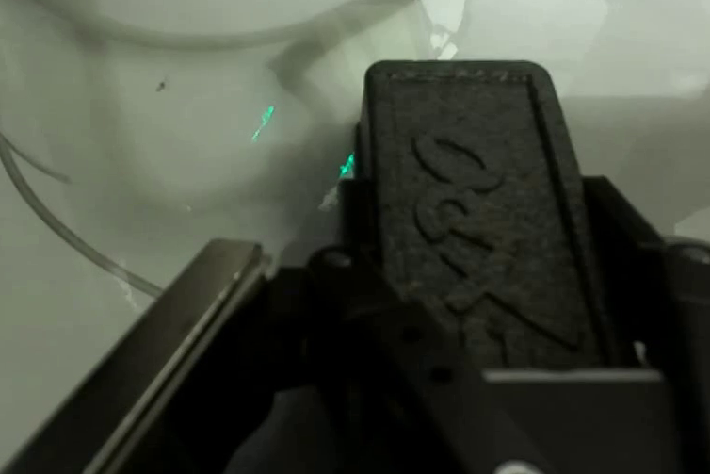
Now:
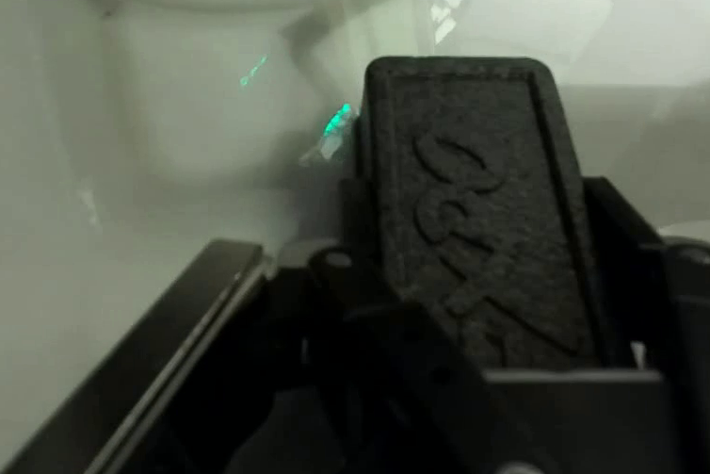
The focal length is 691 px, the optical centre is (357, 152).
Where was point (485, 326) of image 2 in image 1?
moved
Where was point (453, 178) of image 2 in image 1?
moved
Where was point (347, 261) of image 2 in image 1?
on the gripper
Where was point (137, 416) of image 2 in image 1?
on the gripper
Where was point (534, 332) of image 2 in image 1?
moved
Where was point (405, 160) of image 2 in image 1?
moved
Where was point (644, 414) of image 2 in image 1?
on the gripper
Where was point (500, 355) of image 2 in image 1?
moved
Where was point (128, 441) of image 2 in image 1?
on the gripper
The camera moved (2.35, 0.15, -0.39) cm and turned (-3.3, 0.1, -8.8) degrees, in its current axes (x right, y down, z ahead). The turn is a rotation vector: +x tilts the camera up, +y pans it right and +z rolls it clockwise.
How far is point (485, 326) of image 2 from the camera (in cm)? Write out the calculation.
In image 1: it moved, so can't triangulate
Depth ≈ 13.4 cm
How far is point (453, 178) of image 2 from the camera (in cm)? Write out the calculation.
In image 1: it moved, so can't triangulate
Depth ≈ 15.6 cm
